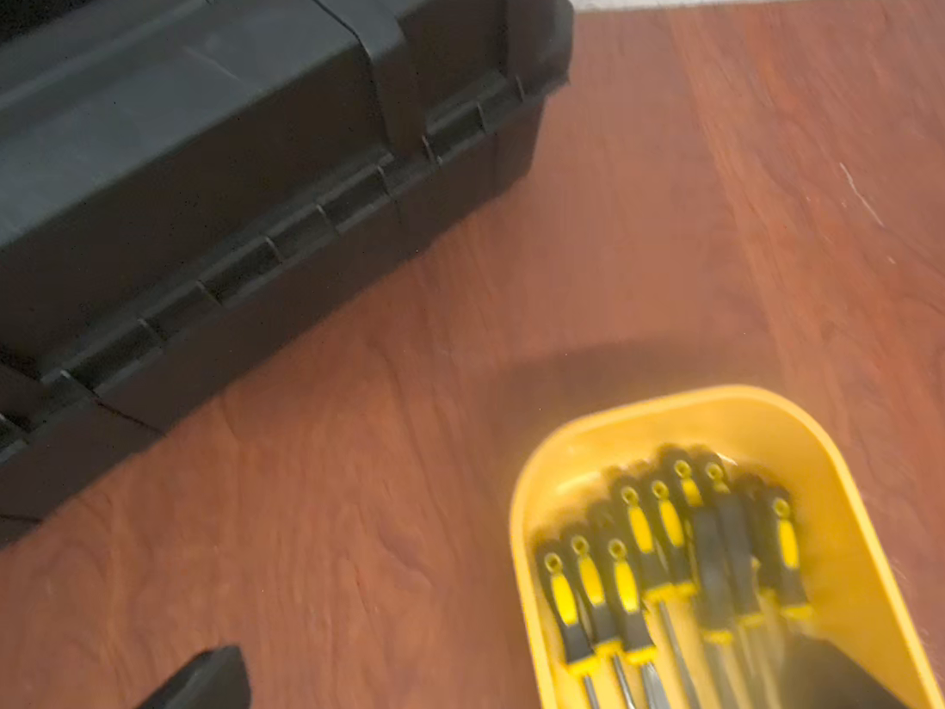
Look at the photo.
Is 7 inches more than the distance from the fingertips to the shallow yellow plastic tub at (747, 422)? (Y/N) N
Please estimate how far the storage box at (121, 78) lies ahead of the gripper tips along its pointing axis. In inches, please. 6.2 inches
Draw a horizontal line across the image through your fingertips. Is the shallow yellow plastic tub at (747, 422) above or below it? above
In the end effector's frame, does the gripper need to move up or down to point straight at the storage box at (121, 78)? up
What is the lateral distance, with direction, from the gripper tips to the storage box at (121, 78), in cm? 14.1 centimetres to the left
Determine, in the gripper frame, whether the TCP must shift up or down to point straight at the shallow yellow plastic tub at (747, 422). down
